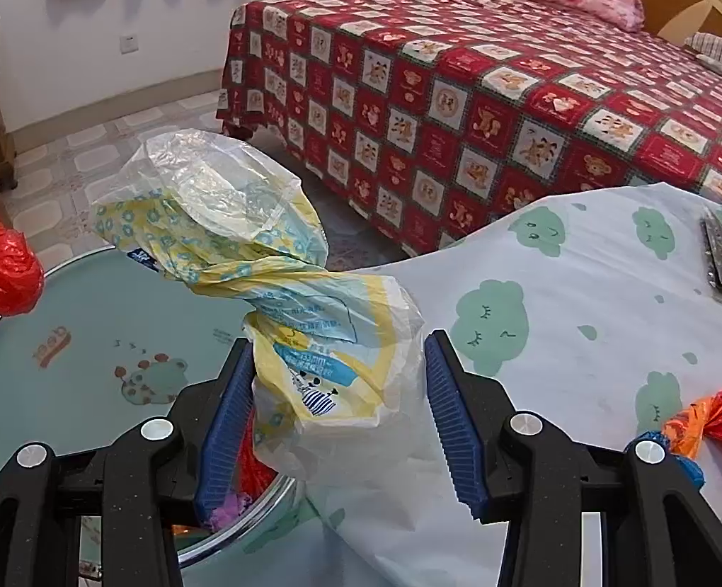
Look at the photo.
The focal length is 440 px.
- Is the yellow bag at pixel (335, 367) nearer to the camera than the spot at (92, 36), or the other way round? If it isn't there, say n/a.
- That would be the yellow bag at pixel (335, 367).
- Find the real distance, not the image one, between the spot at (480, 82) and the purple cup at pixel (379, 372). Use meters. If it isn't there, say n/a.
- n/a
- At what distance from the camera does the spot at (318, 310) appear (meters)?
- Depth: 0.132 m.
